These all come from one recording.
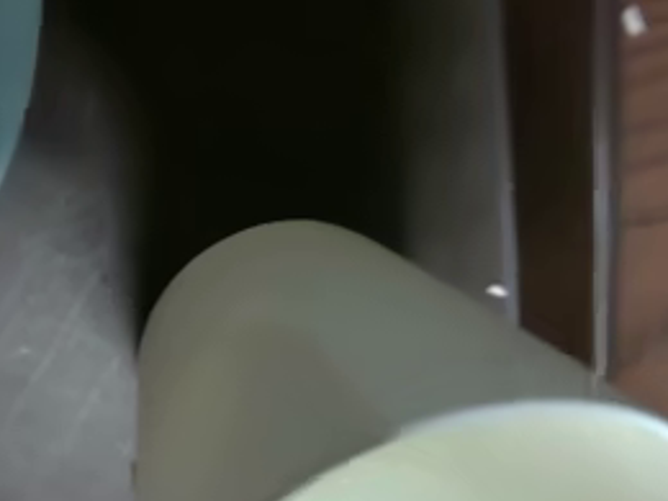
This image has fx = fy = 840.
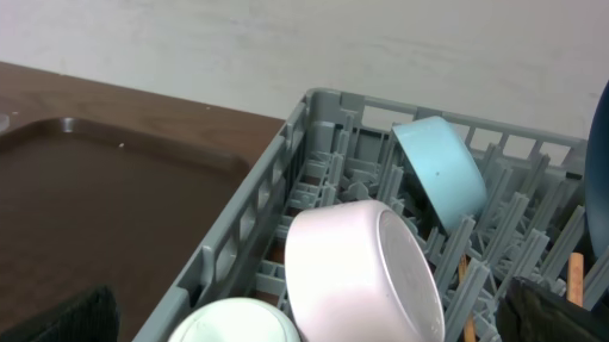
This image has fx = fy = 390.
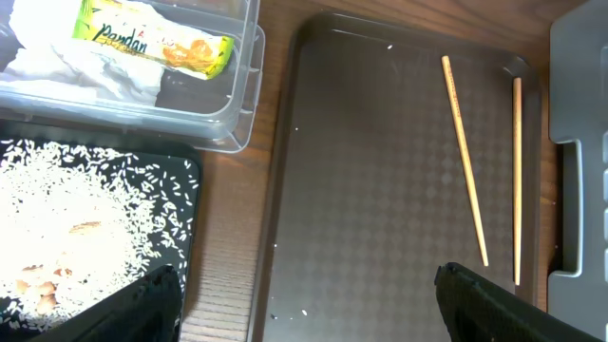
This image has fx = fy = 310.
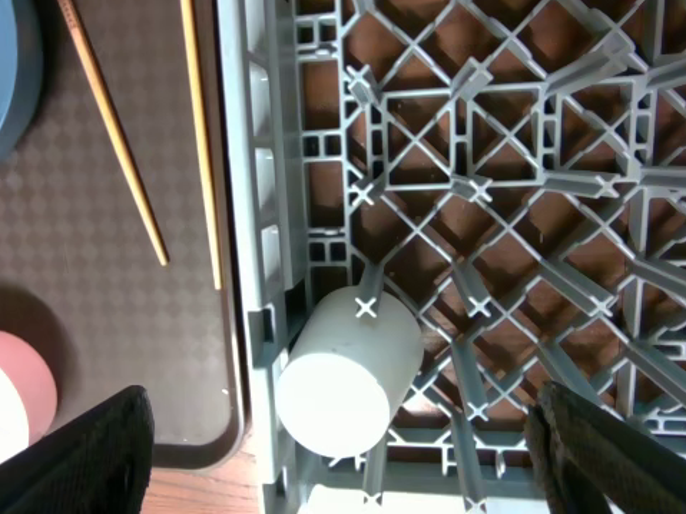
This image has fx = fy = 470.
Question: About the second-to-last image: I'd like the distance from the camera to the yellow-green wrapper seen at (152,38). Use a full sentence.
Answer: The image puts the yellow-green wrapper seen at (152,38) at a depth of 29.2 centimeters.

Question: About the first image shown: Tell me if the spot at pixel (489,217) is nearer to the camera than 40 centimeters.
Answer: yes

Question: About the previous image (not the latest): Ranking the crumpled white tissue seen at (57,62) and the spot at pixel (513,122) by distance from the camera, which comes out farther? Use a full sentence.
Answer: In terms of distance to the camera, between the crumpled white tissue seen at (57,62) and the spot at pixel (513,122) the larger belongs to the spot at pixel (513,122).

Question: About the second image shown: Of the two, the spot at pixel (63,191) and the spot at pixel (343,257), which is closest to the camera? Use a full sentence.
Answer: Comparing how far the spot at pixel (63,191) and the spot at pixel (343,257) are from the camera, the nearer is the spot at pixel (343,257).

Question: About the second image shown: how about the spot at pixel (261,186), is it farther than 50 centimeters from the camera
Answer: no

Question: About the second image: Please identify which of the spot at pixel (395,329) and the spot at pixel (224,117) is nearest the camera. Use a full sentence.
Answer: Between the spot at pixel (395,329) and the spot at pixel (224,117), the one more in the foreground is the spot at pixel (395,329).

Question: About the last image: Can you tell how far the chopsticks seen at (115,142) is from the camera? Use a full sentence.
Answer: The chopsticks seen at (115,142) are at a depth of 31.5 centimeters.

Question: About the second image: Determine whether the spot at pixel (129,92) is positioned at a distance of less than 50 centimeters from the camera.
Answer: no

